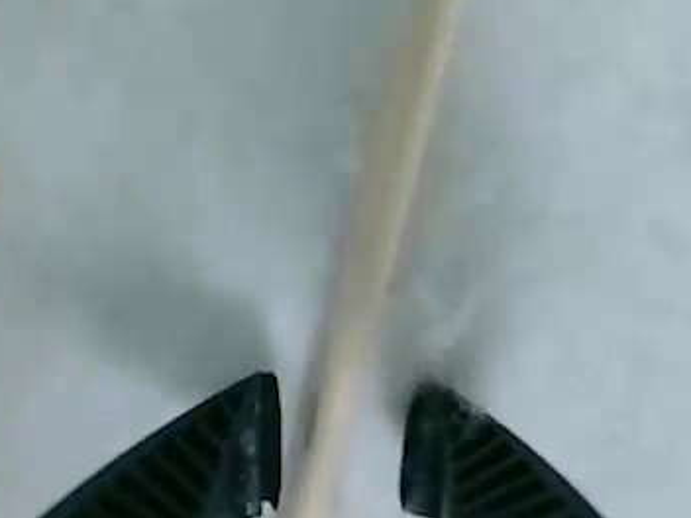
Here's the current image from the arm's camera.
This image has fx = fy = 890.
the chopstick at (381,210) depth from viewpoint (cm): 12.0
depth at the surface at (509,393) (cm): 13.1
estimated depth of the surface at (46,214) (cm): 12.0
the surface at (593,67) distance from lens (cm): 11.3
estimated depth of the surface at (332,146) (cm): 11.7
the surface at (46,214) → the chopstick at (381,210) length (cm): 4.5
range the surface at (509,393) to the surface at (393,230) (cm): 3.1
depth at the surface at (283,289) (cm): 12.5
